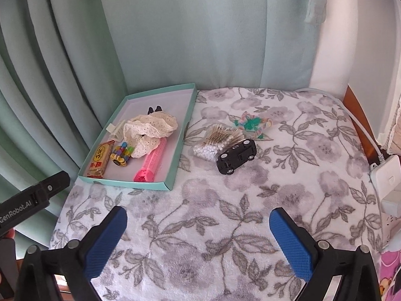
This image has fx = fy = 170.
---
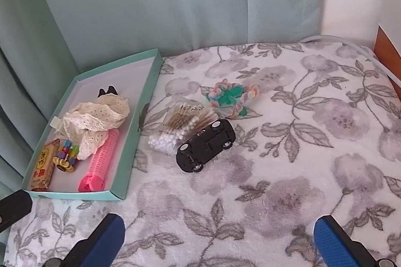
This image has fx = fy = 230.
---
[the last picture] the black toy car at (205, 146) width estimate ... 35 millimeters
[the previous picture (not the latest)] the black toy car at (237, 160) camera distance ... 271 millimeters
